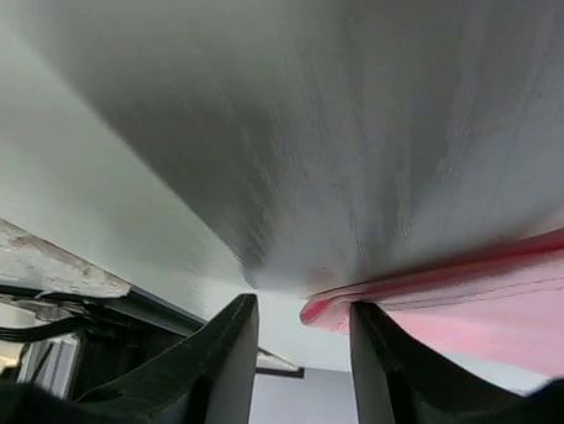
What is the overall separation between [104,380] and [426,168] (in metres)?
0.227

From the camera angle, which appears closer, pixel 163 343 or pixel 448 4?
pixel 448 4

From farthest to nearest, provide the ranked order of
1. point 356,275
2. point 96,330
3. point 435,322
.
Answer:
point 96,330 → point 435,322 → point 356,275

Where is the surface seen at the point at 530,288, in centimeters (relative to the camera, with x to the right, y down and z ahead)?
(5.0, 1.6, 9.6)

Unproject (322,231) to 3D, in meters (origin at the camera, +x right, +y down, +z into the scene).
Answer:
(0.008, 0.004, 0.092)

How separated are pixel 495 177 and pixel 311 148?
0.024m

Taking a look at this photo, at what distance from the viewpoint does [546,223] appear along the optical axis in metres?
0.073

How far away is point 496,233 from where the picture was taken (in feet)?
0.263

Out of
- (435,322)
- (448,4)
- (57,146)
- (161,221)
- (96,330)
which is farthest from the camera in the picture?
(96,330)

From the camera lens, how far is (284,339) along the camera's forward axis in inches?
10.73

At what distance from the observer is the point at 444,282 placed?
103 millimetres

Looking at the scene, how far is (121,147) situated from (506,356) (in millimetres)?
172

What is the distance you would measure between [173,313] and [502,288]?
16.1cm

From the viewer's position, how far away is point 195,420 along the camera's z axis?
2.45 inches

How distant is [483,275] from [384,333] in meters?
0.024

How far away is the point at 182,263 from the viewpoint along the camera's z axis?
129mm

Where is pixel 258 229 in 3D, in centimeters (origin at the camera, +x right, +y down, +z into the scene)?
(-0.4, 0.3, 9.5)

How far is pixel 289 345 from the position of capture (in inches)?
12.17

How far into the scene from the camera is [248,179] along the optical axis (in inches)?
2.93

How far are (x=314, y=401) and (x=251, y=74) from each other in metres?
0.537

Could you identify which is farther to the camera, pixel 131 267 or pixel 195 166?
pixel 131 267

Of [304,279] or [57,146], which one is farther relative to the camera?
[304,279]

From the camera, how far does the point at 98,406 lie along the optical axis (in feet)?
0.131
